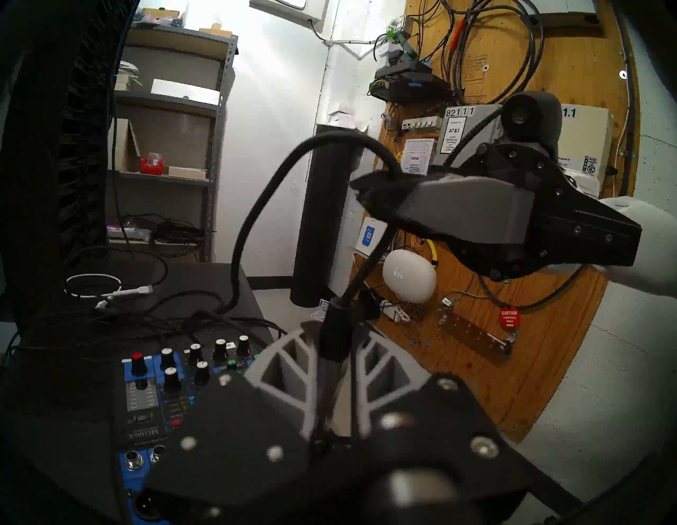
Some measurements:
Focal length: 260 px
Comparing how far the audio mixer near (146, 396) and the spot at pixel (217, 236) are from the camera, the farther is the spot at pixel (217, 236).
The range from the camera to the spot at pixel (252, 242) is 6 ft.
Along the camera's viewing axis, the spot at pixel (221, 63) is 4 ft out.
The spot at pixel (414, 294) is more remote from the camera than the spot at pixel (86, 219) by 2 ft.
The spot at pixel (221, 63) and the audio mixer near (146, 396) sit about 6 ft from each other.
